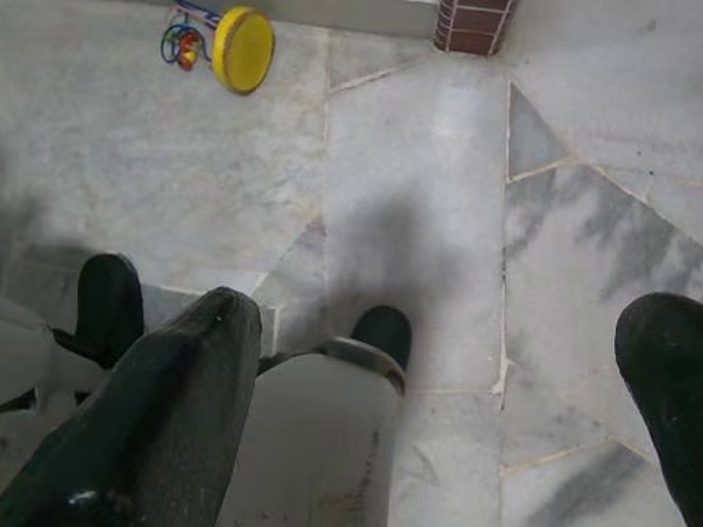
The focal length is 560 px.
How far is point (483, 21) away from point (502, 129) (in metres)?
0.121

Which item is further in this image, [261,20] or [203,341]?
[261,20]

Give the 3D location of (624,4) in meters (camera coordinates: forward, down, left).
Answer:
(0.610, -0.287, -0.303)

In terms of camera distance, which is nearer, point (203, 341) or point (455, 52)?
point (203, 341)

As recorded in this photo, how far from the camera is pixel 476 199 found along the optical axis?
62.9cm

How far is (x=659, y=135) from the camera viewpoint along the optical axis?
0.609 m

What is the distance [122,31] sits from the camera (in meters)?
0.667

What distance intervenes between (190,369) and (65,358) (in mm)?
470

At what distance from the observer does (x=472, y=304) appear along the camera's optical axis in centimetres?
62.7

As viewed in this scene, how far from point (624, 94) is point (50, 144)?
2.156 feet

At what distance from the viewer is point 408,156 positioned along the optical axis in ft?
2.092

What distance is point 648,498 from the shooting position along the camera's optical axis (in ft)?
1.982

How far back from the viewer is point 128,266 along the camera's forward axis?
2.158 feet

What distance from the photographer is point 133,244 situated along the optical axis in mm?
663

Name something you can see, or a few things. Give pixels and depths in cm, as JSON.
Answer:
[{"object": "bead maze toy", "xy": [221, 47], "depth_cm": 57.9}]

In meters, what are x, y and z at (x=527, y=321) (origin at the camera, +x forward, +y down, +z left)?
(0.621, 0.064, -0.199)

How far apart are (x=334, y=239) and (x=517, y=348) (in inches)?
9.52

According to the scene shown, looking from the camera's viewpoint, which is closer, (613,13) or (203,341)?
(203,341)
